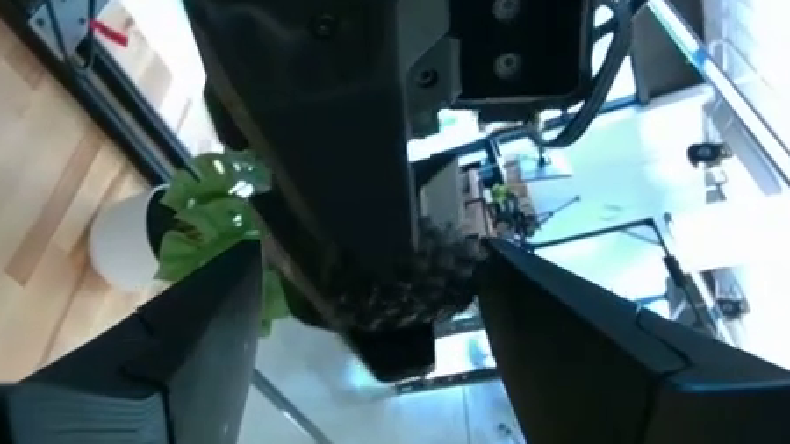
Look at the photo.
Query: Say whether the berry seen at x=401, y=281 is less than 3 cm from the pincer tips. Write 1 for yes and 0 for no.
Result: 1
